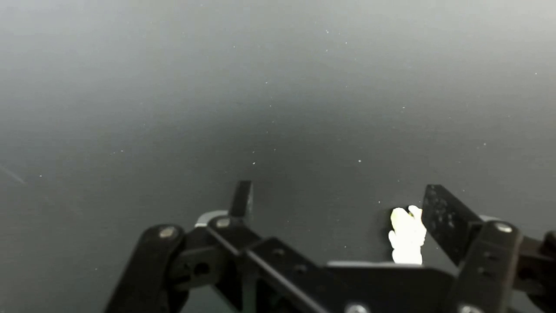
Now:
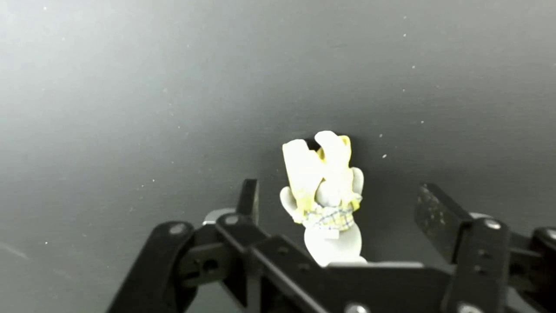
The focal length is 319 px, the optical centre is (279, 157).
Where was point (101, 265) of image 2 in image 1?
[72, 196]
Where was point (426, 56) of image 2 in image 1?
[279, 118]
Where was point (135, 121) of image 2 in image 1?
[118, 116]
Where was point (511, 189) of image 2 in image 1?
[314, 193]
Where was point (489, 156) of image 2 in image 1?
[305, 174]
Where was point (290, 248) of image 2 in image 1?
on the gripper
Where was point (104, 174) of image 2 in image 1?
[90, 141]
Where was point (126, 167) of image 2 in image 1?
[105, 140]
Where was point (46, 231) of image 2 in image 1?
[41, 168]
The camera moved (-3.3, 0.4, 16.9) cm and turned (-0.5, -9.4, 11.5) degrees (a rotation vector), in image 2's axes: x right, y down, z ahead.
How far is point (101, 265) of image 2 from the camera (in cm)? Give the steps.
Same point in image 1: (72, 196)
Lens distortion: small
Without the rotation = (72, 196) rotated by (0.5, 9.4, -11.5) degrees = (150, 222)
Parallax in x = 150 - 101 = 49 px
Pixels from centre = 150 - 279 = -129 px
Depth = (focal length * move right - pixels from centre * move ahead) / parallax = (319 * (-3.3) - (-129) * 16.9) / 49 = (-1052.7 - (-2180.1)) / 49 = 1127.4 / 49 = 23.0 cm
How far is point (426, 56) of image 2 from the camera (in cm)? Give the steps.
Same point in image 1: (279, 118)
Lens distortion: small
Without the rotation = (279, 118) rotated by (0.5, 9.4, -11.5) degrees = (323, 110)
Parallax in x = 323 - 426 = -103 px
Pixels from centre = 323 - 279 = 44 px
Depth = (focal length * move right - pixels from centre * move ahead) / parallax = (319 * (-3.3) - 44 * 16.9) / (-103) = (-1052.7 - 743.6) / (-103) = -1796.3 / (-103) = 17.4 cm
